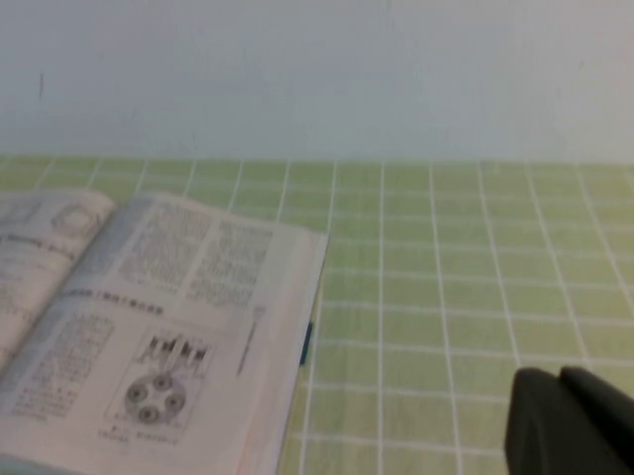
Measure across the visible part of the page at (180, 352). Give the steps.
True size ≈ 18.5 cm
Edges: (39, 321), (294, 377)
Size in pixels = √((294 − 39)² + (377 − 321)²) = 261 px
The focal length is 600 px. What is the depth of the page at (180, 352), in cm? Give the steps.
Distance from the camera = focal length × true size ÷ size in pixels = 600 × 18.5 ÷ 261 = 42.5 cm
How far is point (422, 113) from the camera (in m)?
0.583
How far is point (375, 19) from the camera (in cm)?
51.5
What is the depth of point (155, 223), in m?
0.507
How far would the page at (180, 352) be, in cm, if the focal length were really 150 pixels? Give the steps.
Distance from the camera = focal length × true size ÷ size in pixels = 150 × 18.5 ÷ 261 = 10.6 cm
